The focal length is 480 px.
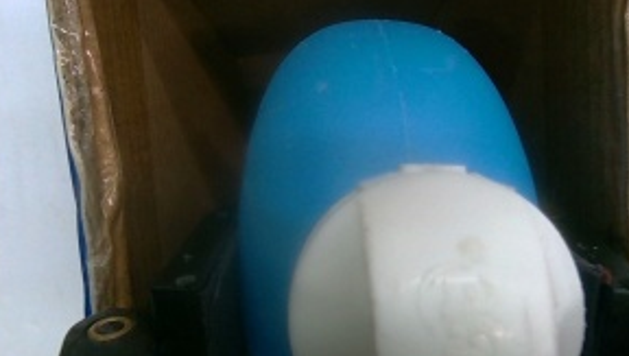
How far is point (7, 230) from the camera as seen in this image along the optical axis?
255 mm

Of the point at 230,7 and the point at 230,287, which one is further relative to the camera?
the point at 230,7

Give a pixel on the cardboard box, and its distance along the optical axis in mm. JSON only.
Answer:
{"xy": [95, 162], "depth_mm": 83}

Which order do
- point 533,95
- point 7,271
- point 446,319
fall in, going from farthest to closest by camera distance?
point 7,271, point 533,95, point 446,319

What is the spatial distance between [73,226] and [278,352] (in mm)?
216

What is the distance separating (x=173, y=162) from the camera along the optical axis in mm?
105

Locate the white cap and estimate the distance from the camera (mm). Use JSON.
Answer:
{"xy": [442, 315], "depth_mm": 50}

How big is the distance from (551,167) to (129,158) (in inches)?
3.24

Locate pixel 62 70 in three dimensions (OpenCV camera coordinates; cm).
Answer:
(-4.3, -1.8, 8.3)

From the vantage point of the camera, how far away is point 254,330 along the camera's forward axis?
0.081 metres

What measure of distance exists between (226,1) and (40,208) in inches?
6.61

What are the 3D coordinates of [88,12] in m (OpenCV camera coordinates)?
(-0.039, -0.029, 0.085)

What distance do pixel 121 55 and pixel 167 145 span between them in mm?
25

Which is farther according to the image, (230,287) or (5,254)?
(5,254)

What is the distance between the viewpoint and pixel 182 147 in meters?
0.126

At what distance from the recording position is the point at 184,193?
0.339ft

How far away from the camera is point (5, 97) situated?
25.5 cm

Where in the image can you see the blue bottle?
(365, 127)

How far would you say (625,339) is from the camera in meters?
0.068

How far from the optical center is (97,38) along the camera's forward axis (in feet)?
0.283
